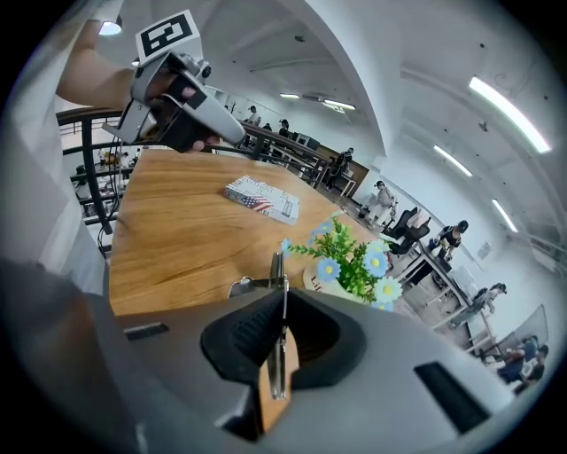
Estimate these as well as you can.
Estimate the real-world distance between the point at (254,156) and the wooden table at (176,238). In centimeters, please.
=> 106.4
Estimate the real-world distance between the point at (251,275) and the point at (321,121). In centimeters, please.
=> 602.9
Estimate the real-world distance between the point at (340,236) and the point at (253,157). In centimeters, please.
=> 113.3
Estimate the real-world distance between the point at (213,249) and the point at (341,113). In centimeters, please.
=> 601.9
